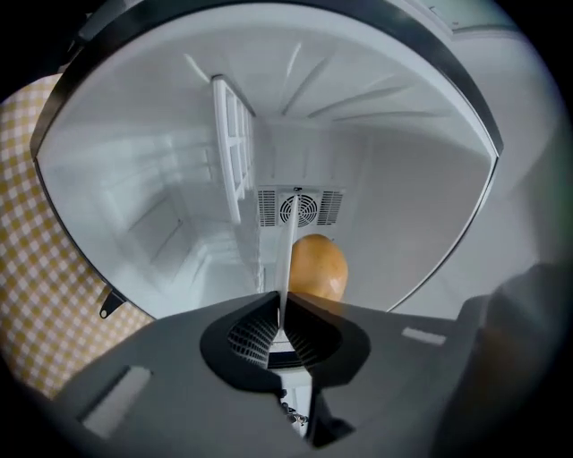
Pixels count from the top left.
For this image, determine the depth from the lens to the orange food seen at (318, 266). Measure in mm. 121
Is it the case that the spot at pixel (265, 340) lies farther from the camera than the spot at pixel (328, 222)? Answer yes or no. no
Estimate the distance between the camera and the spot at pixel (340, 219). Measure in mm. 314
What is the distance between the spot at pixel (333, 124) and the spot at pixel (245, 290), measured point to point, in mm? 394
